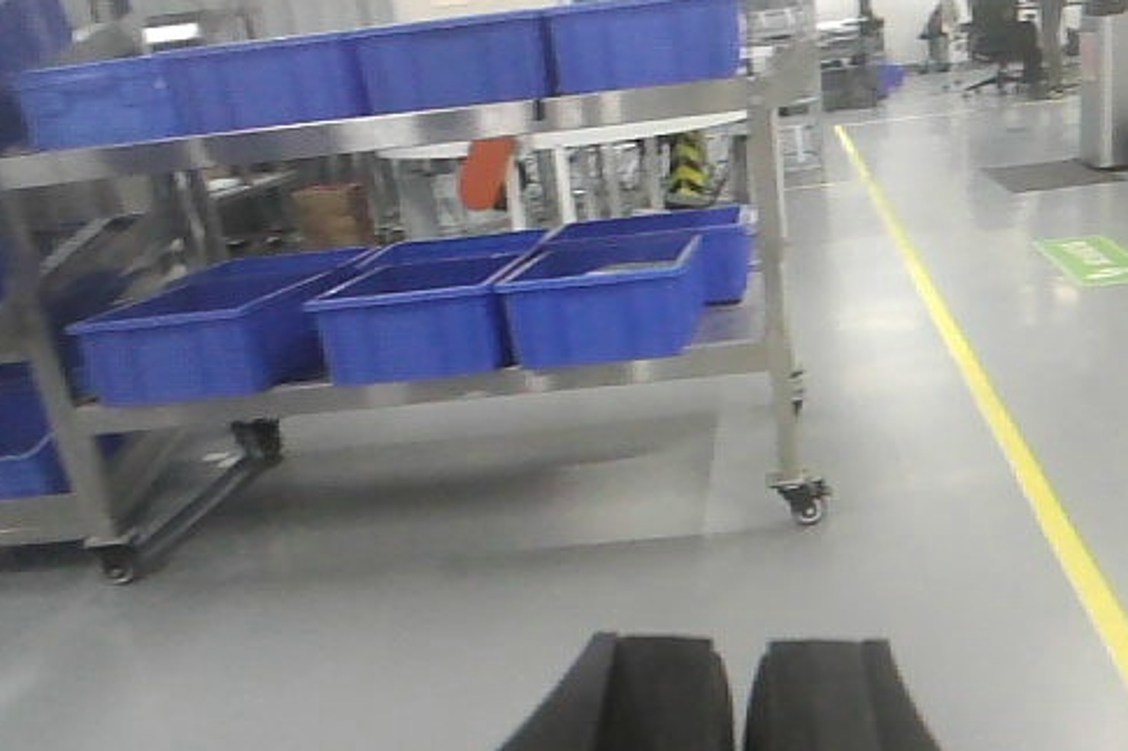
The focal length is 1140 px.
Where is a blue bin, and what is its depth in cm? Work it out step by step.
Pixel: (664, 38)
Opposite edges: (552, 52), (740, 30)
Size in pixels = √((740 − 552)² + (52 − 30)²) = 189 px
Real size ≈ 34.2 cm
Distance from the camera = focal length × real size ÷ size in pixels = 1140 × 34.2 ÷ 189 = 206.3 cm
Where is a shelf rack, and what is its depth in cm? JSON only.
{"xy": [745, 340], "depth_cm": 223.1}
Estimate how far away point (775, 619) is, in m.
2.015
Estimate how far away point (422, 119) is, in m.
2.127
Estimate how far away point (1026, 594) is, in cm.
198.9
